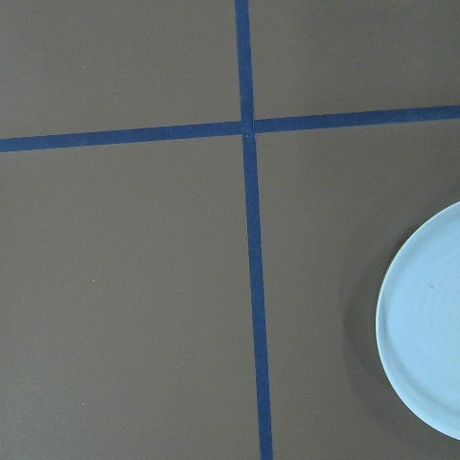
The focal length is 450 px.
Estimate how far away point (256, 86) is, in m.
0.342
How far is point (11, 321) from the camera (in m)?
0.365
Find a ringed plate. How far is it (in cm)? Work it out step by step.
Pixel: (435, 327)
Edge pixels: (424, 223), (424, 421)
Size in the image = 421 - 223 = 198 px
Actual size ≈ 14.6 cm
Distance from the camera = focal length × actual size / size in the image = 450 × 14.6 / 198 = 33.2 cm
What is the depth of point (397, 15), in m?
0.333
